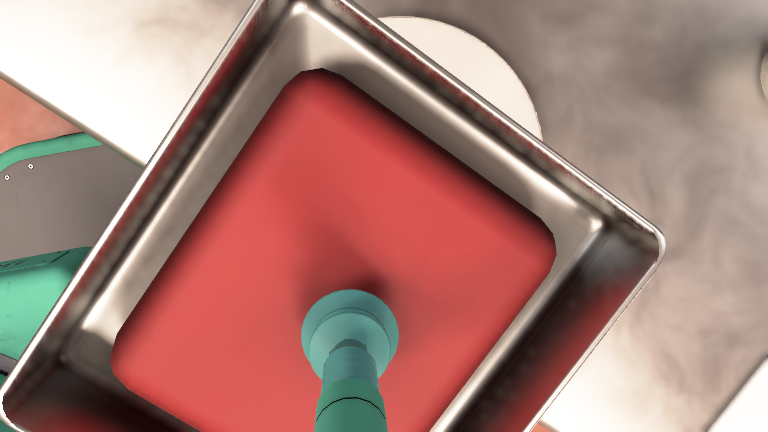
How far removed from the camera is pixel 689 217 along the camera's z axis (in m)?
0.45

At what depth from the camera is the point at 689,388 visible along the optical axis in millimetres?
476

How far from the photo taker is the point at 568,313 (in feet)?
0.84

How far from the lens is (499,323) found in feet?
0.80

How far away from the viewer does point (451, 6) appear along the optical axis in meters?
0.41

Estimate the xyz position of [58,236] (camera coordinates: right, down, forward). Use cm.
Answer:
(-49.1, 3.1, 100.6)

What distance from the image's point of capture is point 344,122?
225 millimetres

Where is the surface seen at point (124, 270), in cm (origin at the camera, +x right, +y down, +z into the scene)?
(-10.2, 2.1, 26.2)

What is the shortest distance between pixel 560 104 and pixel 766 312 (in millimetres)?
212

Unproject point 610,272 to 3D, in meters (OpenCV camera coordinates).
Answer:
(0.085, 0.021, 0.249)

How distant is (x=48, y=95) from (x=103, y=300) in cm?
20.0

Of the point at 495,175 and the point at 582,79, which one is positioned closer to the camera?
the point at 495,175

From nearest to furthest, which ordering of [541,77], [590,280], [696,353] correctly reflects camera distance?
[590,280], [541,77], [696,353]

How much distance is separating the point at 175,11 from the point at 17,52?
9.7 cm

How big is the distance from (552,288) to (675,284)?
0.23 m

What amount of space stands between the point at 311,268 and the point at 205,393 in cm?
6.0

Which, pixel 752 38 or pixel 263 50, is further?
pixel 752 38

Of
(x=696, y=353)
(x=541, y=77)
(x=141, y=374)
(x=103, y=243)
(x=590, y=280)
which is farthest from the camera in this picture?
(x=696, y=353)

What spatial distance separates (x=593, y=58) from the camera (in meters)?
0.43

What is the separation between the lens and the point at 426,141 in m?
0.24

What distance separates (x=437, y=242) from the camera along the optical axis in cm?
23.4

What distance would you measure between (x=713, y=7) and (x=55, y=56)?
0.41m
